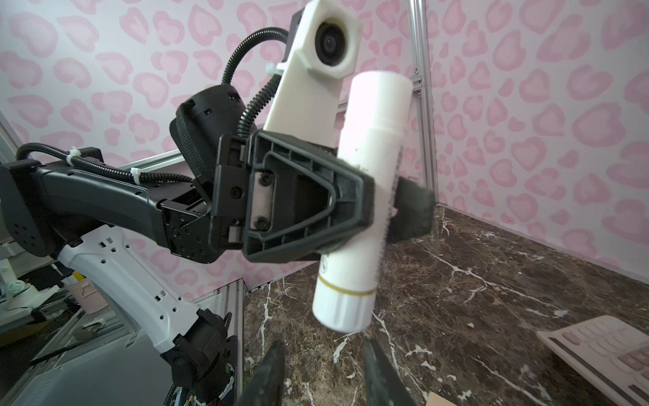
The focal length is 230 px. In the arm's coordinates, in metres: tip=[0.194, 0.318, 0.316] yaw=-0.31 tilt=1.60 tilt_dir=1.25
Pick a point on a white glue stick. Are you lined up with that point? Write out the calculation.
White glue stick: pixel (373, 133)
Going straight down, the gripper lands at: (320, 333)
Gap right in the picture ~ 0.037 m
Gap up in the picture ~ 0.018 m
Picture right, in the arm's axes = (cos(yaw), sin(yaw)) = (cos(-0.31), sin(-0.31)) = (0.952, -0.305)
Picture up, in the arm's axes = (-sin(yaw), cos(yaw)) = (0.305, 0.952)
Move = gap right * picture right + gap up * picture up = 0.037 * (0.952, -0.305) + 0.018 * (0.305, 0.952) = (0.041, 0.006) m
New position = tip + move = (0.194, 0.318) + (0.041, 0.006) = (0.235, 0.324) m
Length of the move = sqrt(0.041**2 + 0.006**2) = 0.041 m
Lined up (within 0.02 m)? 0.041 >= 0.02, so no
